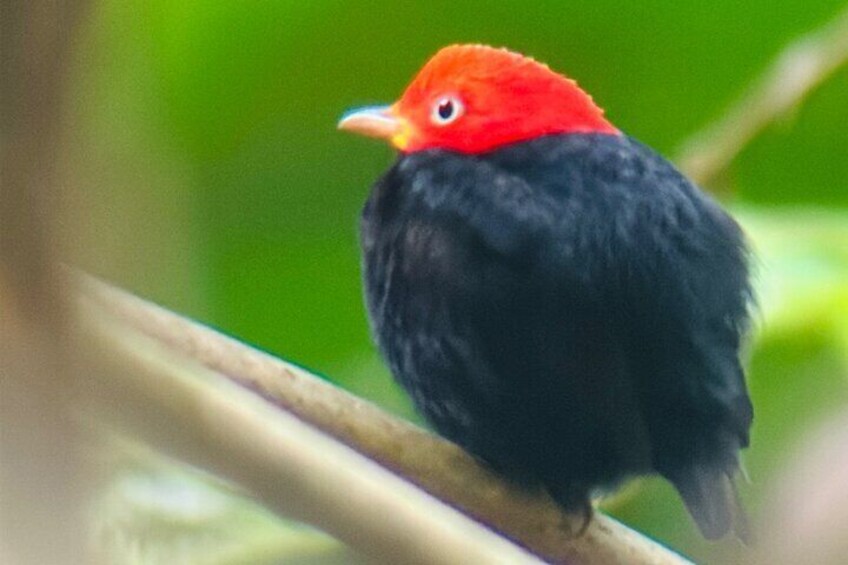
Input: Set the gripper width for the bird at (554, 288): how wide is it (cm)? Leave out the unit.
Output: 5.5
Input: How far is the bird at (554, 288) from where the picture was taken (cm)? Leave out the unit.
Output: 31.1
